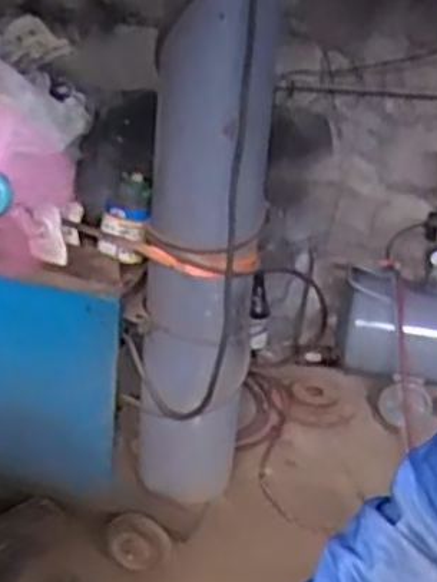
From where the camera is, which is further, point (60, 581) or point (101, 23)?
point (101, 23)

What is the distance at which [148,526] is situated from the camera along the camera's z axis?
2.00 meters

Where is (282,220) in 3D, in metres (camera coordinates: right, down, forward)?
(0.191, -0.210, 2.722)

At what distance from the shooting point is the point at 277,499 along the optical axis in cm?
233.0

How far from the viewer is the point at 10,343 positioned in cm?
193.0

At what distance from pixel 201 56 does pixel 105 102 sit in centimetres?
94.6

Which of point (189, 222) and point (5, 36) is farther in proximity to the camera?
point (5, 36)

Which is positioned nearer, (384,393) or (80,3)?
(80,3)

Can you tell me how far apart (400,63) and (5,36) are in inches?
40.05

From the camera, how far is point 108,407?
201.0 cm

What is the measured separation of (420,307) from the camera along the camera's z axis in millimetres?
2478

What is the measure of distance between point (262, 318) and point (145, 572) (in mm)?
1025

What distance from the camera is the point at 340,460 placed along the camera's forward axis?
8.086ft

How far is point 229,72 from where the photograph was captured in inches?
61.14

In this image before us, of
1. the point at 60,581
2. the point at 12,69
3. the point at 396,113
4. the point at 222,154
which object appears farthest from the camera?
the point at 396,113

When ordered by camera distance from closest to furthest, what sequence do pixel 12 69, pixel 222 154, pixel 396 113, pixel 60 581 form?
1. pixel 222 154
2. pixel 60 581
3. pixel 12 69
4. pixel 396 113

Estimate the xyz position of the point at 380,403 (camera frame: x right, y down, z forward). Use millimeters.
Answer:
(452, 314, 2571)

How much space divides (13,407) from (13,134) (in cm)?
64.3

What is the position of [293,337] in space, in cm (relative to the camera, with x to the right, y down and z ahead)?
(23.2, 14.5, 286.5)

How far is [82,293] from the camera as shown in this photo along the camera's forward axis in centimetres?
179.2

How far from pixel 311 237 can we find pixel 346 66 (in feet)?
1.81

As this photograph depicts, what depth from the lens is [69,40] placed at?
224.7 centimetres

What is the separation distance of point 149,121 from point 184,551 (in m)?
1.21
